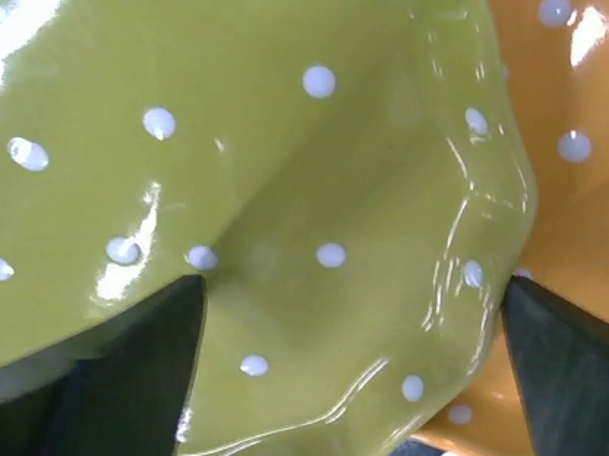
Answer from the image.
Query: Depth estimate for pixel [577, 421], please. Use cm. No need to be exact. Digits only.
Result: 10
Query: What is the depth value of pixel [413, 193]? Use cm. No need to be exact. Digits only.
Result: 14
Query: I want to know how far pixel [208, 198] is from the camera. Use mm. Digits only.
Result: 141
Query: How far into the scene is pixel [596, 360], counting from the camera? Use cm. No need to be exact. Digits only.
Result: 9
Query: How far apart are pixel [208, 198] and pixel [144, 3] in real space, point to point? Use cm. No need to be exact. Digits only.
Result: 5
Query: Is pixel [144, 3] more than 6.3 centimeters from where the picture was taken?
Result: yes
